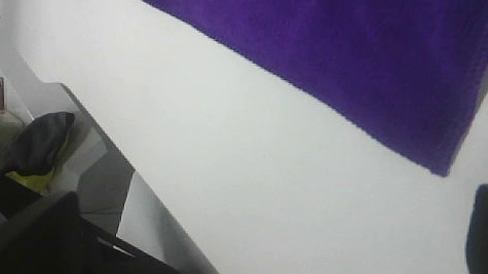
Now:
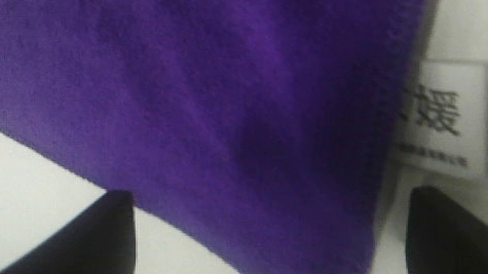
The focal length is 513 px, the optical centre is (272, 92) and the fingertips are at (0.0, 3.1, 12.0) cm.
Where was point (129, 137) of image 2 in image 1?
[307, 34]
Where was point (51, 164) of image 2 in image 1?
[239, 57]
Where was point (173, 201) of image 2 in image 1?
[327, 81]
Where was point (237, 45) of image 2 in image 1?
out of view
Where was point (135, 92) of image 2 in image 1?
[320, 1]
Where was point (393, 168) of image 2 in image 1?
out of view
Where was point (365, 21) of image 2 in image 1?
out of view
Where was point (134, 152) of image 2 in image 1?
[307, 46]
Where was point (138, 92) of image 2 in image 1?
[323, 0]
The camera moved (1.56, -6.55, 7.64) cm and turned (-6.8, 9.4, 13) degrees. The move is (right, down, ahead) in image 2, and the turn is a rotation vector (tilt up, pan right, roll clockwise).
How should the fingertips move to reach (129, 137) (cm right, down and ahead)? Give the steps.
In image 1: (307, 34)
Lens distortion: small
Corrected for the turn = (307, 34) rotated by (6.8, -9.4, -13) degrees = (202, -26)
Disparity in y = -26 - 137 = -163 px
Pixels from centre = -26 - 92 = -118 px
Depth = (focal length · move down - pixels from centre · move ahead) / disparity = (513 · (-6.55) - (-118) · 7.64) / (-163) = (-3360.15 - (-901.52)) / (-163) = -2458.63 / (-163) = 15.1 cm
Right of the camera = (x - centre x) · depth / focal length = (129 - 272) · 15.1 / 513 = -4.2 cm
Down from the camera = (y - centre y) · depth / focal length = (137 - 92) · 15.1 / 513 = 1.3 cm
From the fingertips = (right, down, depth) - fingertips = (-4.2, 1.3, 15.1) - (0.0, 3.1, 12.0) = (-4.2, -1.8, 3.1) cm
Would closing now pinch that exact spot? no
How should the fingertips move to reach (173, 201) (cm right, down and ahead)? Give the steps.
In image 1: (327, 81)
Lens distortion: small
Corrected for the turn = (327, 81) rotated by (6.8, -9.4, -13) degrees = (232, 18)
Disparity in y = 18 - 201 = -183 px
Pixels from centre = 18 - 92 = -74 px
Depth = (focal length · move down - pixels from centre · move ahead) / disparity = (513 · (-6.55) - (-74) · 7.64) / (-183) = (-3360.15 - (-565.36)) / (-183) = -2794.79 / (-183) = 15.3 cm
Right of the camera = (x - centre x) · depth / focal length = (173 - 272) · 15.3 / 513 = -3.0 cm
Down from the camera = (y - centre y) · depth / focal length = (201 - 92) · 15.3 / 513 = 3.3 cm
From the fingertips = (right, down, depth) - fingertips = (-3.0, 3.3, 15.3) - (0.0, 3.1, 12.0) = (-3.0, 0.2, 3.3) cm
Would closing now pinch that exact spot? no
